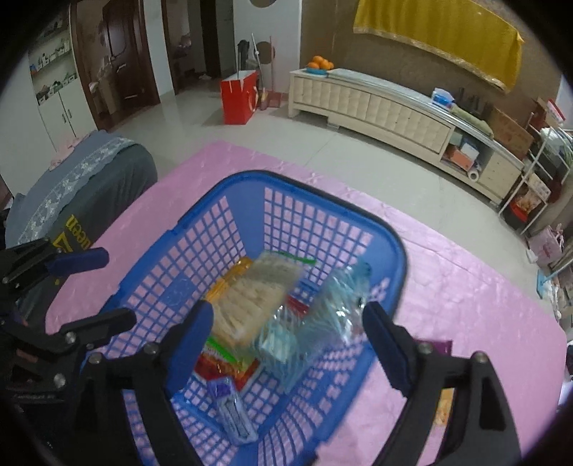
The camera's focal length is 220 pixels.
Query: What depth would a depth sensor at the camera report for the surface at column 440, row 283 (centimeters)? Roughly is fine. Write numbers in words.
Result: twenty-seven centimetres
Query: Find the depth of the surface at column 371, row 414. [centimeters] Roughly is fine. Write numbers in words.
Result: eighteen centimetres
Query: Could you figure out which of the surface at column 139, row 280 and the surface at column 310, row 159 is farther away?
Result: the surface at column 310, row 159
Query: How far back from the lens is the surface at column 398, row 381 (centimeters)? Roughly is fine. Write numbers in words.
Result: six centimetres
Query: What's the depth to the surface at column 444, row 323 (centimeters)? Roughly is fine. Write numbers in words.
Result: twenty-four centimetres
Query: What's the as-the-crow-flies distance from the surface at column 310, row 159 to the surface at column 139, row 280 (centimeters)? Roughly is fine. Write numbers in words.
Result: one hundred fifteen centimetres
